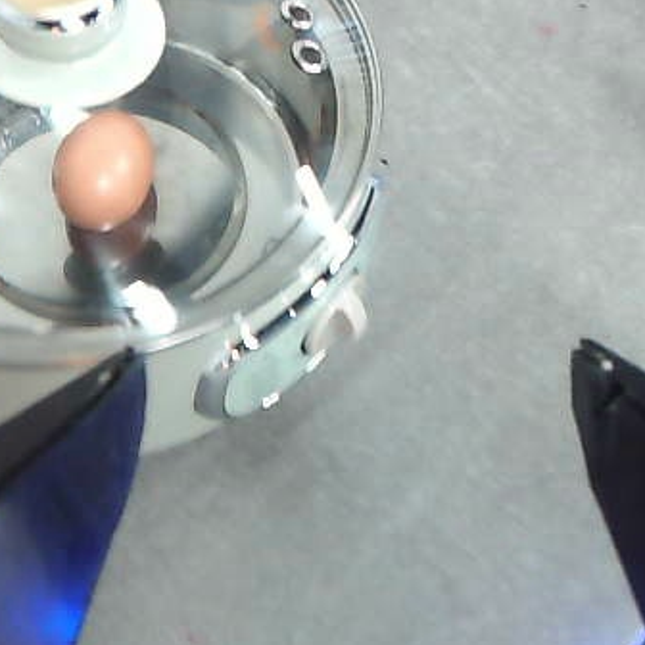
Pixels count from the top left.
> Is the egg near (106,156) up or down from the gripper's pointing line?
Down.
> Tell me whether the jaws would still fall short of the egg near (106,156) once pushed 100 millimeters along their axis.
Yes.
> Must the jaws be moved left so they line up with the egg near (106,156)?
Yes.
